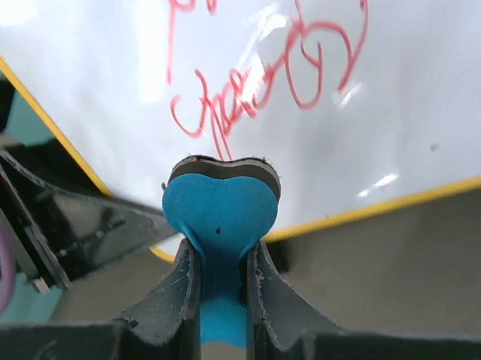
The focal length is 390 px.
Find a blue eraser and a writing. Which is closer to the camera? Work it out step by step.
Blue eraser: pixel (219, 203), depth: about 12.2 cm
Writing: pixel (261, 103), depth: about 19.5 cm
Comparison: 12.2 < 19.5
Closer: blue eraser
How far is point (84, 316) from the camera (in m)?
0.351
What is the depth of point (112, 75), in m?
0.201
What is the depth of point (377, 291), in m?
0.240
